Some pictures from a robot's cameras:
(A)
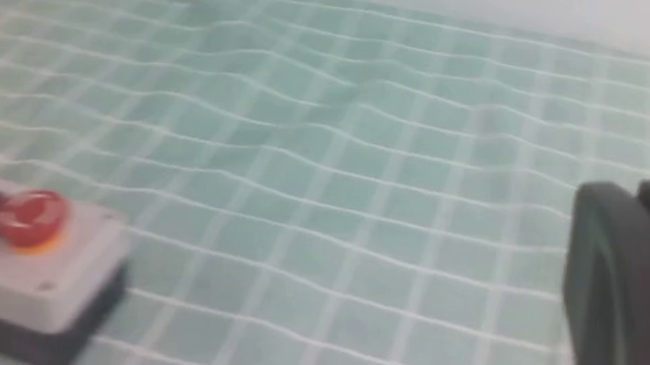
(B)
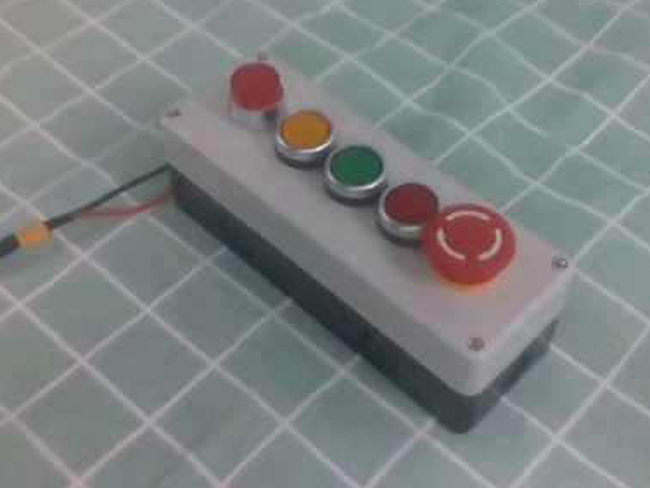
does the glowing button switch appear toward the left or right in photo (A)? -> Left
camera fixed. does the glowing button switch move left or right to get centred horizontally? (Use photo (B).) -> Left
